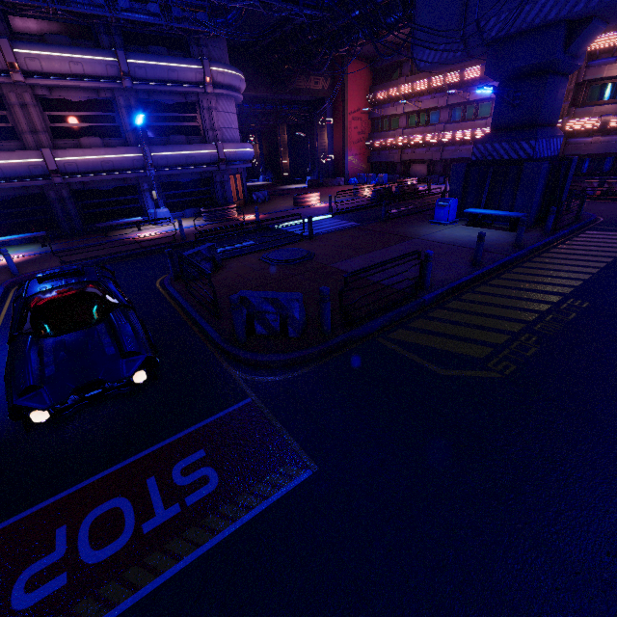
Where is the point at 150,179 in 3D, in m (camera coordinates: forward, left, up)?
(20.47, 10.46, 8.54)

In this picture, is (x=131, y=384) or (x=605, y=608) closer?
(x=605, y=608)

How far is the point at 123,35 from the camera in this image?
1780 centimetres

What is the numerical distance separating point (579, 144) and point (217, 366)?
30.9 m

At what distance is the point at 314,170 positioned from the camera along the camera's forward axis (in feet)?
136

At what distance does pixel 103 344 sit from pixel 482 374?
663 centimetres

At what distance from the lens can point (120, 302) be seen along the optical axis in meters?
6.34

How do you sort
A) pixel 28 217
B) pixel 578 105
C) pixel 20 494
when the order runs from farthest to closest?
pixel 578 105
pixel 28 217
pixel 20 494

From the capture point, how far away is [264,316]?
267 inches

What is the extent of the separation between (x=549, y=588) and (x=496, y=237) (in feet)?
41.6

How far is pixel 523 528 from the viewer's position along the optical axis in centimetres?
333

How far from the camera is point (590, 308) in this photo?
24.4 feet

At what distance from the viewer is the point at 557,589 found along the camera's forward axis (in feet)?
9.39

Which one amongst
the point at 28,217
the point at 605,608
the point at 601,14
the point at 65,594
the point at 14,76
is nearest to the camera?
the point at 605,608

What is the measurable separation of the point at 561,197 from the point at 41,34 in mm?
27661

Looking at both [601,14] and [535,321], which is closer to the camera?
[535,321]

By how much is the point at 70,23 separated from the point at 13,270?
14.4m

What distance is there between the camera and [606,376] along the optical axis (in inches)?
210

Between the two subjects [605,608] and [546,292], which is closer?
[605,608]

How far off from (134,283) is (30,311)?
5.72m

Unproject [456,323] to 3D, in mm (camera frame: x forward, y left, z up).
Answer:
(7238, -3472, -351)

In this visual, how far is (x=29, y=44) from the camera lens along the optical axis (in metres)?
15.1

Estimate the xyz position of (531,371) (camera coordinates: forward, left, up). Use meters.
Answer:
(5.57, -4.03, -1.14)
